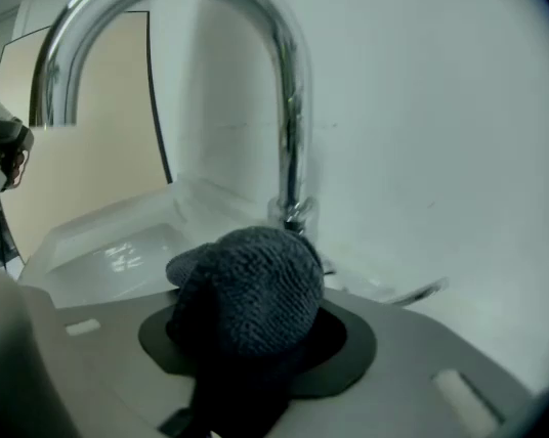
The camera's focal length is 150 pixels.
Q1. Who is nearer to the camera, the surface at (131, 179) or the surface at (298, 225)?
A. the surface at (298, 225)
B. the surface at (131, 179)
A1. A

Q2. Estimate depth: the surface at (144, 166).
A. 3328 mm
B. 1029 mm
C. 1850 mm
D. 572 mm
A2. D

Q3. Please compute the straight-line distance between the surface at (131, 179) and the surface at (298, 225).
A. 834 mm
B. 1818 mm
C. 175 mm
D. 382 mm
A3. A

